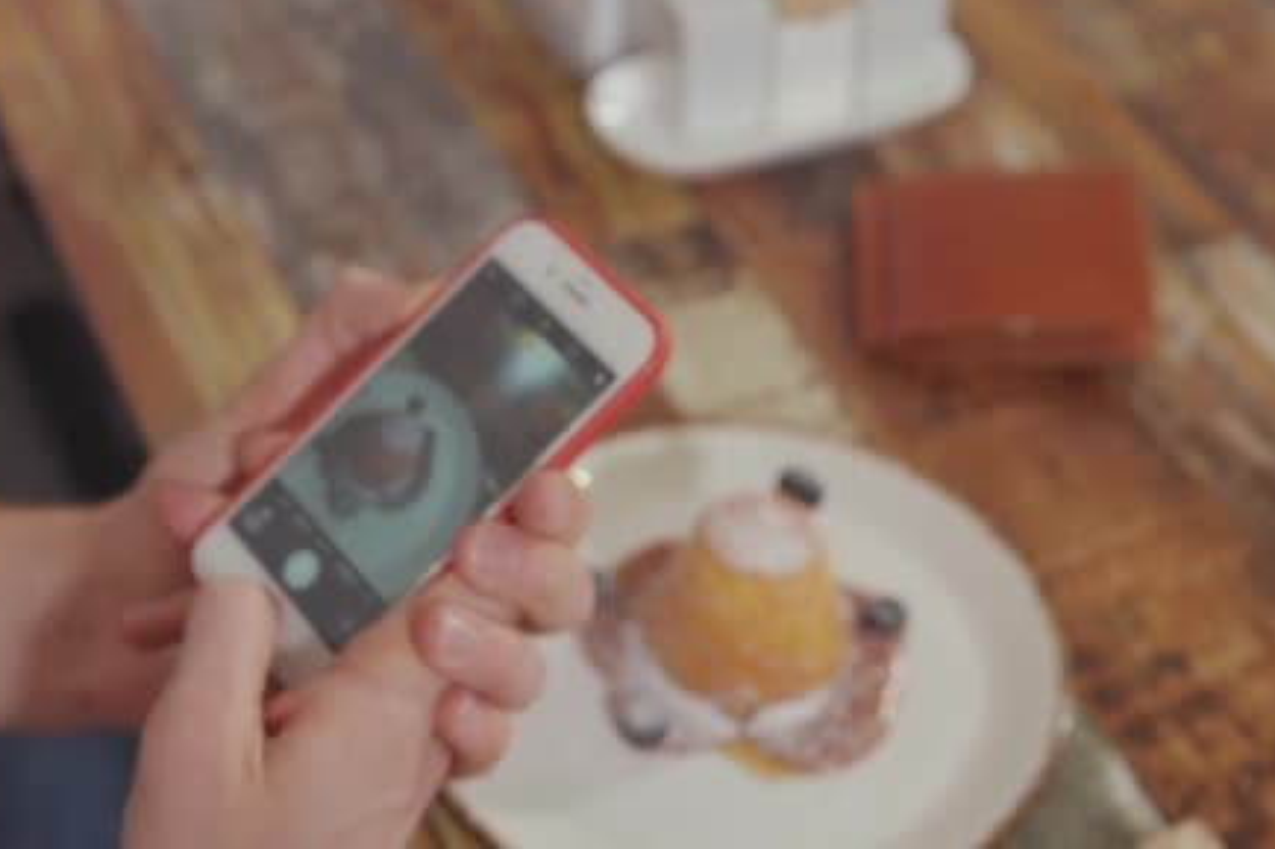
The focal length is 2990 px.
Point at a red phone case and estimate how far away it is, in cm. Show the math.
Location: (427, 304)
Endpoints: (198, 533), (656, 309)
Size in the image = sqrt((656 - 198)**2 + (533 - 309)**2) = 510 px
Real size ~ 14.0 cm
Distance = focal length * real size / size in the image = 2990 * 14.0 / 510 = 82.1 cm
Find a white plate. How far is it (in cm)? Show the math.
Location: (674, 154)
Endpoints: (594, 130), (968, 89)
Size in the image = sqrt((968 - 594)**2 + (130 - 89)**2) = 376 px
Real size ~ 12.8 cm
Distance = focal length * real size / size in the image = 2990 * 12.8 / 376 = 101.8 cm
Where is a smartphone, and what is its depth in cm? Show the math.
Location: (436, 439)
Endpoints: (271, 586), (612, 274)
Size in the image = sqrt((612 - 271)**2 + (586 - 274)**2) = 462 px
Real size ~ 12.2 cm
Distance = focal length * real size / size in the image = 2990 * 12.2 / 462 = 79.0 cm
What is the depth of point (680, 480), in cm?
89.4
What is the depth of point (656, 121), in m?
1.016
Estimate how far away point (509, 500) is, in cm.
78.0
